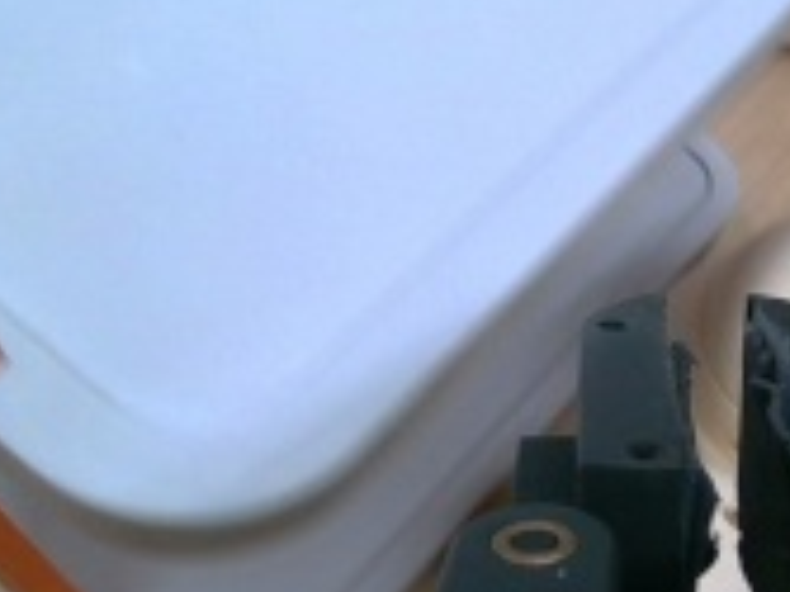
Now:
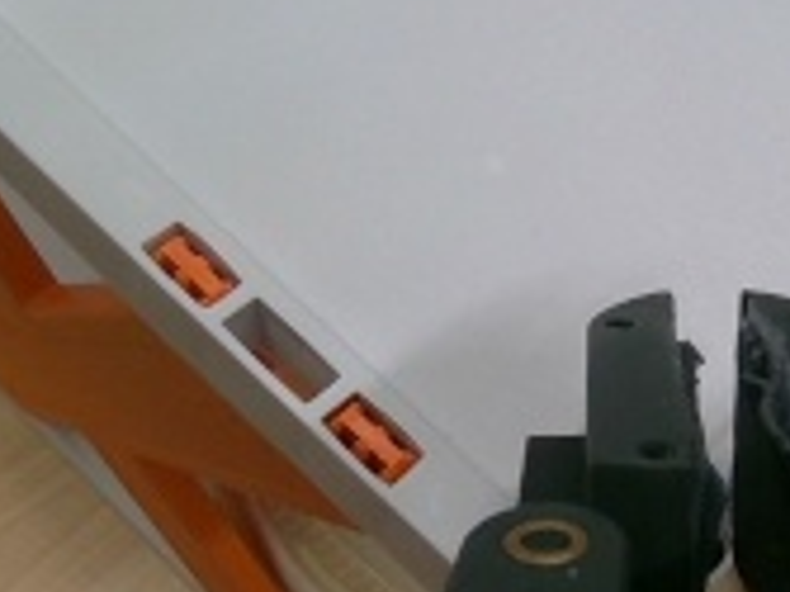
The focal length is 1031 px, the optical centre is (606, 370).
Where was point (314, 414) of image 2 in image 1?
out of view
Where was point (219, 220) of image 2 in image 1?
out of view
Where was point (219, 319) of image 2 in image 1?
out of view
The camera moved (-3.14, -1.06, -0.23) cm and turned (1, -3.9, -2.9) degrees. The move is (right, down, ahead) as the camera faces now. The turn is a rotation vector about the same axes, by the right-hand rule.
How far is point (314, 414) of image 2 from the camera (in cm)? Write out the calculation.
In image 1: out of view, so can't triangulate
Depth ≈ 10.2 cm
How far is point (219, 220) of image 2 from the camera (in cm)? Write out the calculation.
In image 1: out of view, so can't triangulate
Depth ≈ 11.2 cm
